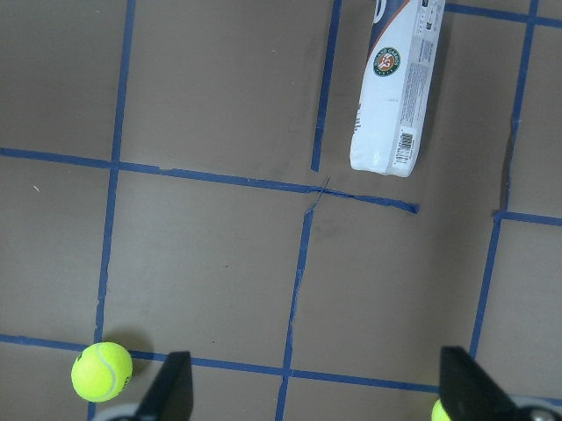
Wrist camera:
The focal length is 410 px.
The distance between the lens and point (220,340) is 52 cm.
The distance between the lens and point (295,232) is 51 cm.
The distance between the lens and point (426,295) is 52 cm.
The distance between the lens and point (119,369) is 47 cm.
